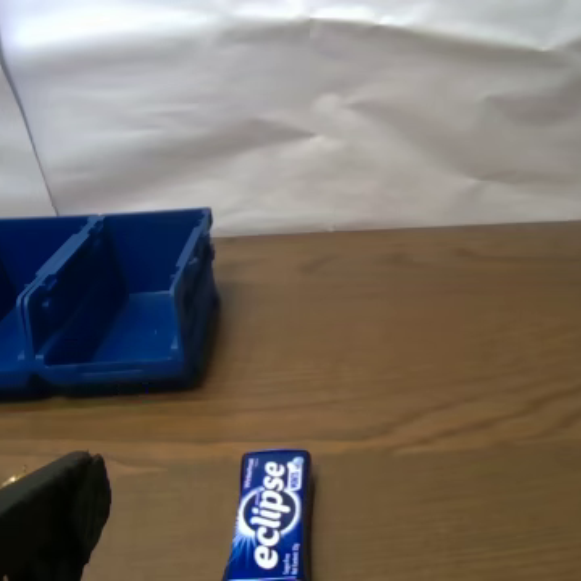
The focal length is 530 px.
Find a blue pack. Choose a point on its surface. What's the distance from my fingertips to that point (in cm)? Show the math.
Where the fingertips would meet: at (360, 458), depth ≈ 9.9 cm
Blue pack: at (270, 555), depth ≈ 24.0 cm
Ahead = object depth - fingertip depth = 24.0 - 9.9 = 14.1 cm
Right of the fingertips ≈ -4.0 cm
Down from the fingertips ≈ 8.8 cm
Straight-line distance = sqrt(ahead^2 + right^2 + down^2) = sqrt(14.1^2 + (-4.0)^2 + 8.8^2) = 17.1 cm
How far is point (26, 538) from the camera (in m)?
0.074
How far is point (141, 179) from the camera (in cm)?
57.5
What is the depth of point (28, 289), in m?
0.349
